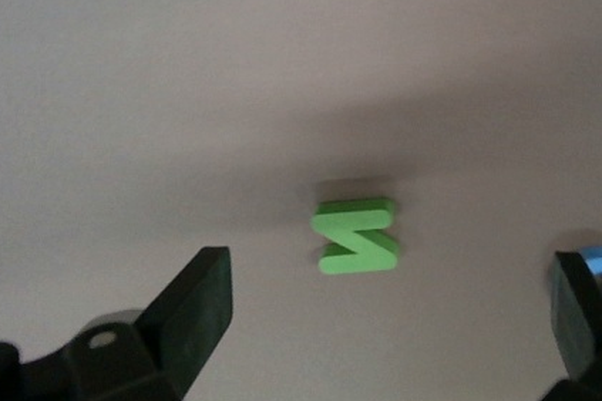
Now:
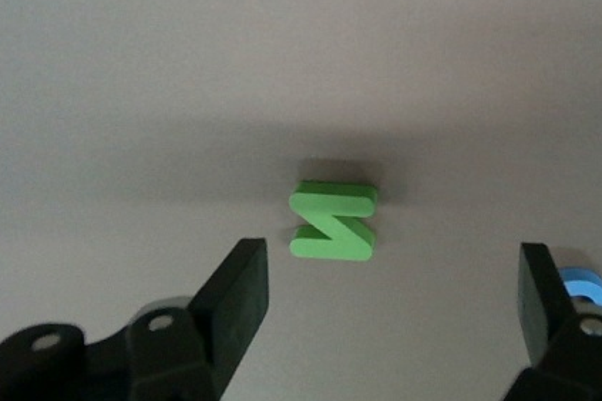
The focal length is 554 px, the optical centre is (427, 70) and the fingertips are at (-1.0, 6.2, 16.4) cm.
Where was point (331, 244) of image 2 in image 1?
[357, 258]
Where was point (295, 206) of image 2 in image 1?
[317, 227]
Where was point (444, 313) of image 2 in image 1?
[477, 309]
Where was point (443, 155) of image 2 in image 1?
[448, 159]
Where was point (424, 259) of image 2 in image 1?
[448, 260]
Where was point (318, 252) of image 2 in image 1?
[346, 267]
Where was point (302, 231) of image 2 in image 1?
[328, 249]
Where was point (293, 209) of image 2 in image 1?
[316, 230]
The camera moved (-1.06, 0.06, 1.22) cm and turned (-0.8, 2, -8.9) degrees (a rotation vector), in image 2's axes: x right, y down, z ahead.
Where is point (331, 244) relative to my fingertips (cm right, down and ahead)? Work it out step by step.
In image 1: (357, 258)
Lens distortion: small
Corrected for the turn = (357, 258) rotated by (0.8, -2, 8.9) degrees = (310, 236)
Disparity in x = 310 − 331 = -21 px
Pixels from centre = 310 − 427 = -117 px
Depth = (focal length × move right − pixels from centre × move ahead) / disparity = (554 × (-1.06) − (-117) × 1.22) / (-21) = (-587.24 − (-142.74)) / (-21) = -444.5 / (-21) = 21.2 cm
Right of the camera = (x − centre x) × depth / focal length = (331 − 427) × 21.2 / 554 = -3.7 cm
Down from the camera = (y − centre y) × depth / focal length = (244 − 70) × 21.2 / 554 = 6.7 cm
From the fingertips = (right, down, depth) − fingertips = (-3.7, 6.7, 21.2) − (-1.0, 6.2, 16.4) = (-2.7, 0.5, 4.8) cm
Would the fingertips close on that exact spot? no
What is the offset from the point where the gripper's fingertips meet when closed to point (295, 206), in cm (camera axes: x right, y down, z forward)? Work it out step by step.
In image 1: (317, 227)
Lens distortion: small
Corrected for the turn = (317, 227) rotated by (0.8, -2, 8.9) degrees = (275, 200)
Disparity in x = 275 − 295 = -20 px
Pixels from centre = 275 − 427 = -152 px
Depth = (focal length × move right − pixels from centre × move ahead) / disparity = (554 × (-1.06) − (-152) × 1.22) / (-20) = (-587.24 − (-185.44)) / (-20) = -401.8 / (-20) = 20.1 cm
Right of the camera = (x − centre x) × depth / focal length = (295 − 427) × 20.1 / 554 = -4.8 cm
Down from the camera = (y − centre y) × depth / focal length = (206 − 70) × 20.1 / 554 = 4.9 cm
From the fingertips = (right, down, depth) − fingertips = (-4.8, 4.9, 20.1) − (-1.0, 6.2, 16.4) = (-3.8, -1.3, 3.7) cm
Would the fingertips close on that exact spot? no
